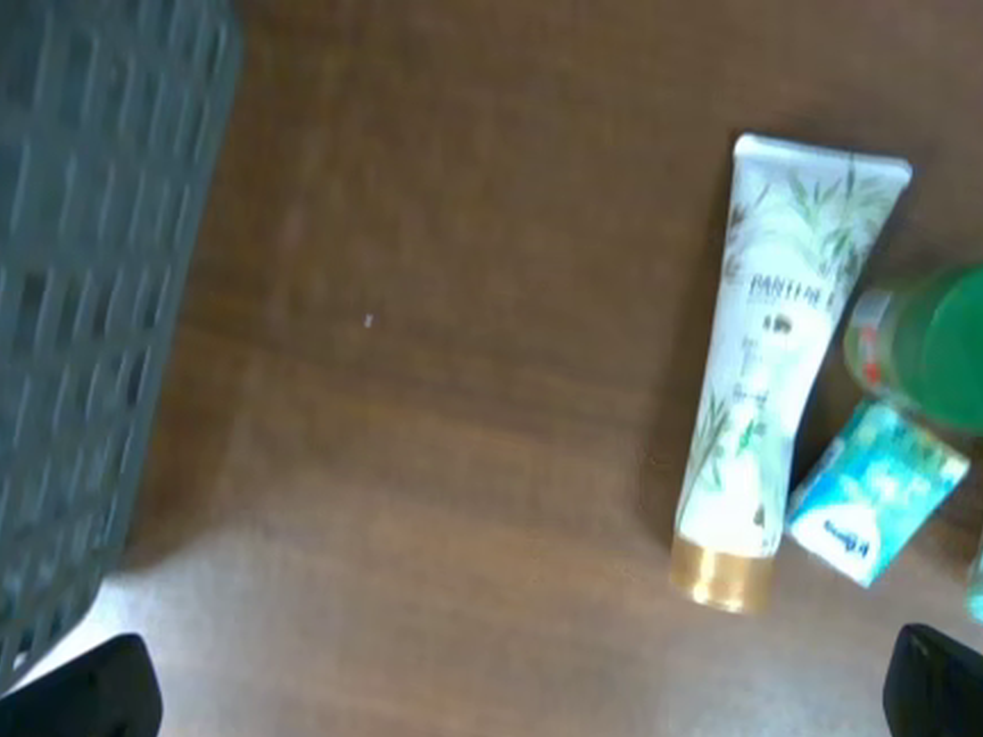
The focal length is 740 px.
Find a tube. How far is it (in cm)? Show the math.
Location: (815, 194)
Opposite edges: (747, 611), (823, 151)
Span in pixels = √((823 - 747)² + (611 - 151)²) = 466 px
Actual span ≈ 21.2 cm
Distance from the camera = focal length · actual span / span in pixels = 740 · 21.2 / 466 = 33.7 cm
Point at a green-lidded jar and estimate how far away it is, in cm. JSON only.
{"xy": [972, 342], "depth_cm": 27.6}
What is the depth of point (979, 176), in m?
0.347
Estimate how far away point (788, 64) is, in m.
0.344
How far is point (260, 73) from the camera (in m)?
0.355
